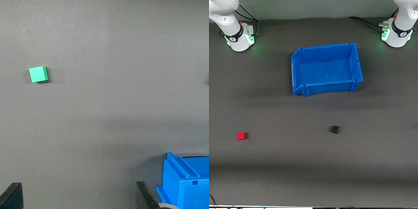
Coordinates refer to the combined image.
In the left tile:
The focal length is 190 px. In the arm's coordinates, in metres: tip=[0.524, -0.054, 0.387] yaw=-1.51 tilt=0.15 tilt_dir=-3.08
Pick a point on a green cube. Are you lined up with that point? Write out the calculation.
Green cube: at (38, 75)
Going straight down, the gripper lands at: (88, 110)
Error right in the picture ~ -0.123 m
Error up in the picture ~ 0.101 m
Picture right, in the arm's axes = (cos(yaw), sin(yaw)) = (cos(-1.51), sin(-1.51)) = (0.061, -0.998)
Picture up, in the arm's axes = (-sin(yaw), cos(yaw)) = (0.998, 0.061)
Move = error right * picture right + error up * picture up = -0.123 * (0.061, -0.998) + 0.101 * (0.998, 0.061) = (0.093, 0.129) m
Target = tip + move = (0.524, -0.054) + (0.093, 0.129) = (0.617, 0.075) m
Distance to move = sqrt(0.093**2 + 0.129**2) = 0.159 m
Lined up (within 0.02 m)? 0.159 >= 0.02, so no
